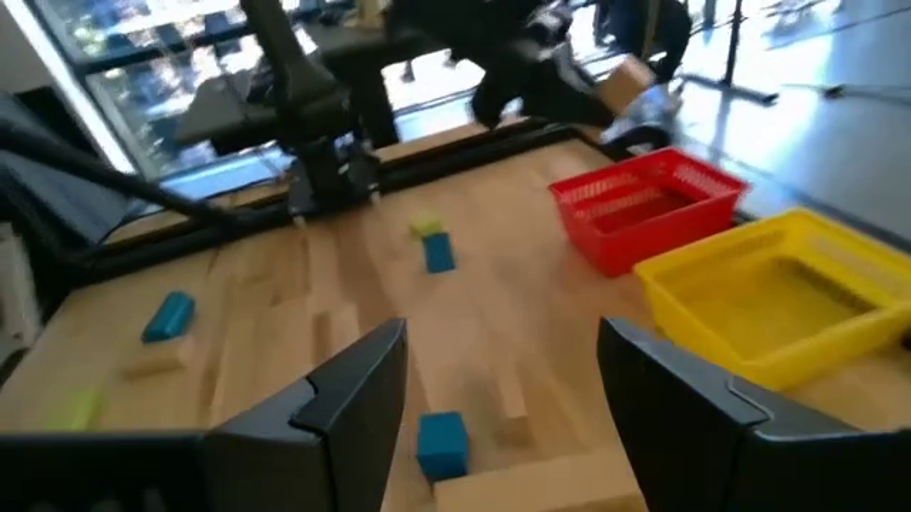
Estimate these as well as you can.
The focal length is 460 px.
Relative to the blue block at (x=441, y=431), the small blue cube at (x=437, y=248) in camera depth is farther.
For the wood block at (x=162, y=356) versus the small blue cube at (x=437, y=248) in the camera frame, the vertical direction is down.
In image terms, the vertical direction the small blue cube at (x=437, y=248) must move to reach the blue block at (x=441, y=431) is down.
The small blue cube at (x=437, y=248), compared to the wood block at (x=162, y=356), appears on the right side in the image.
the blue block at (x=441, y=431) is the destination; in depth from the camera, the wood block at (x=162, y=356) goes closer
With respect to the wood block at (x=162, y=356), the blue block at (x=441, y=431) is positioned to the right in the frame.
